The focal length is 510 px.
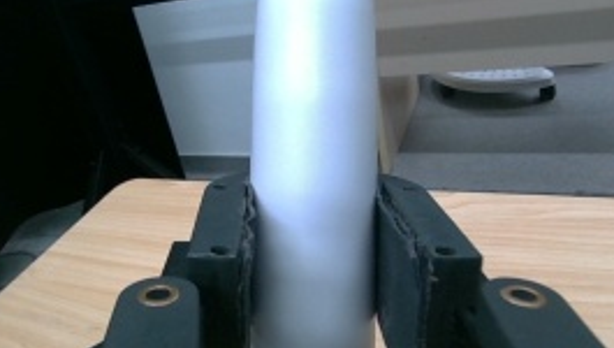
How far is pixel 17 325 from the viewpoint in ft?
1.28

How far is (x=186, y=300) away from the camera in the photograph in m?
0.07

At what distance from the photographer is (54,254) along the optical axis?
0.47 m

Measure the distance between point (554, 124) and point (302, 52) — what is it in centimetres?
171.3

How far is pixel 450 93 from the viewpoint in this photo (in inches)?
76.34

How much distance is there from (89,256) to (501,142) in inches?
54.49

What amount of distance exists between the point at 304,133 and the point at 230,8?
134.8cm

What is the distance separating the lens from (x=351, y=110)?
0.09 m

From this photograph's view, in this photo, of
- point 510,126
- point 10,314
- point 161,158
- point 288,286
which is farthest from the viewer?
point 510,126

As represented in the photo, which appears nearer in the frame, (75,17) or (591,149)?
(75,17)

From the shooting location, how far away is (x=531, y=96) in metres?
1.80

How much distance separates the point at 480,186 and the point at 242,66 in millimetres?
739

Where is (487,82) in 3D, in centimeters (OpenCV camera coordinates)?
(61.1, -31.1, 177.1)

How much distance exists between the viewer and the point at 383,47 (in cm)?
133.4

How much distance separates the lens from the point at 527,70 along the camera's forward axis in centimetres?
176.7

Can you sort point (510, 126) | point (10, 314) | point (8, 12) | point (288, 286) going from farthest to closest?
point (510, 126) → point (8, 12) → point (10, 314) → point (288, 286)

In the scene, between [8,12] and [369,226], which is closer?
[369,226]

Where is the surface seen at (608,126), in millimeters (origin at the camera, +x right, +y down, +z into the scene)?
(885, -140, 1555)

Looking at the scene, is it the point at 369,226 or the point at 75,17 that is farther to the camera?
the point at 75,17

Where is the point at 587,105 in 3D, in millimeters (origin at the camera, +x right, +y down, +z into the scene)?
(893, -218, 1683)

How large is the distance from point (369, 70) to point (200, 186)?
453mm

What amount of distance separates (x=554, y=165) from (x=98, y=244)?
1302 millimetres

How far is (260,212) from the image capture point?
0.09 metres
